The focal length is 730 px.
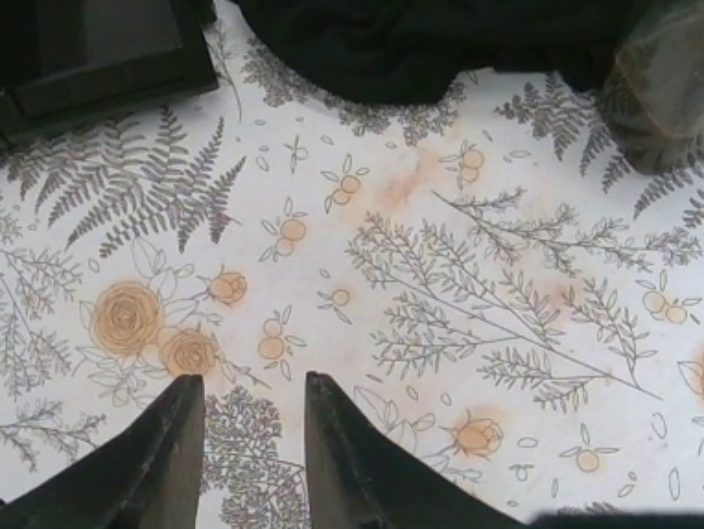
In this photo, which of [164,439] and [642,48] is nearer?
[164,439]

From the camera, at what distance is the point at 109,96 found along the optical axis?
36.5 centimetres

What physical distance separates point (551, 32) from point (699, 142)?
3.03 inches

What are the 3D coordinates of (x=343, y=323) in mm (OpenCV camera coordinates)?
(-5, 29, 352)

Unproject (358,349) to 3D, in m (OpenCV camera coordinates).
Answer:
(0.002, 0.041, 0.348)

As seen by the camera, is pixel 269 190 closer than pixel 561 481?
No

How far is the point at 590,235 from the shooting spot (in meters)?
0.351

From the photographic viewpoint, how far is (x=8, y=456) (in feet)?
1.159

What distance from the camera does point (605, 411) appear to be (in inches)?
12.94

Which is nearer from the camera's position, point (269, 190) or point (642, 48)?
point (642, 48)

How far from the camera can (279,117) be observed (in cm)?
38.6

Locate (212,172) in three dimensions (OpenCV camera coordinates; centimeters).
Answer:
(-7.4, -4.9, 38.2)

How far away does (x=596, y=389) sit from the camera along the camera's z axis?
0.332 meters

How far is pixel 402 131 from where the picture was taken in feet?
1.231

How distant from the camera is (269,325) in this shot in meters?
0.356

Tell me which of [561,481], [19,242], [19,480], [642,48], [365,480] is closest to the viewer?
[365,480]

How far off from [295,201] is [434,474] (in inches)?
11.37

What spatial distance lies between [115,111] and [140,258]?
0.078 metres

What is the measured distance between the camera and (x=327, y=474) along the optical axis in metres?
0.098

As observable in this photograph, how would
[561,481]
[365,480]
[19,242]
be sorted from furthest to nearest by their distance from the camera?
[19,242] → [561,481] → [365,480]

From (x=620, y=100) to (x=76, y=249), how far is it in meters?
0.277

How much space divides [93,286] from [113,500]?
315 millimetres

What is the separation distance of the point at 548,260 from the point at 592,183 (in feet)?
0.140
